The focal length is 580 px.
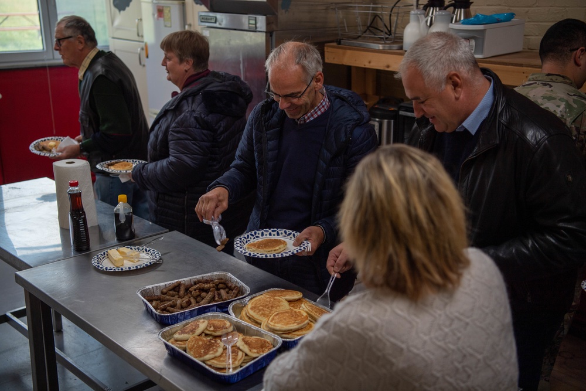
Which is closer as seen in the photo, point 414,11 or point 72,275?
point 72,275

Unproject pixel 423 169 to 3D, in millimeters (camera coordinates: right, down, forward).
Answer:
(266, -52, 1176)

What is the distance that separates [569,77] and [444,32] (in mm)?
1222

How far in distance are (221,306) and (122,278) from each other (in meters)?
0.54

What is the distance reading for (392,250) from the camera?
1.16 m

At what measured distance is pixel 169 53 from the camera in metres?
3.22

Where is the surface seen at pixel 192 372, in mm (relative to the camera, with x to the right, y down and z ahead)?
(-296, 521, 1701)

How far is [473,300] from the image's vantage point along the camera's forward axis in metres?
1.19

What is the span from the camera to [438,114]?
2051mm

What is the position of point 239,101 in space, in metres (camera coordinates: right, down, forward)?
(-0.29, -0.52, 3.19)

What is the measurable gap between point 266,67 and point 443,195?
1.55 m

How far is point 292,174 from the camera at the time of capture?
2584 millimetres

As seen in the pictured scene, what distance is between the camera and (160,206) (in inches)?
129

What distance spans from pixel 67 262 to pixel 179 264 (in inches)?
19.4

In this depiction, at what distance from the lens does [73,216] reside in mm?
2574

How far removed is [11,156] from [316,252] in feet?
16.0

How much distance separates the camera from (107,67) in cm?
376

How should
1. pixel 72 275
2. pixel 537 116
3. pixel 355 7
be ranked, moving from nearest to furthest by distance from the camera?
pixel 537 116 → pixel 72 275 → pixel 355 7

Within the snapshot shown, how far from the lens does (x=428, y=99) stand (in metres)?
2.03

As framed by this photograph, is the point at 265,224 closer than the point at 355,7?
Yes

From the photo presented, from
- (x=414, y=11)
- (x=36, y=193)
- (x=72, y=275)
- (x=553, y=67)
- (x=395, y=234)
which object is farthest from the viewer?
(x=414, y=11)

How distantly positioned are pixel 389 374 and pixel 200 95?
7.39ft

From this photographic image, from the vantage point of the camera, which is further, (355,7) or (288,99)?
(355,7)
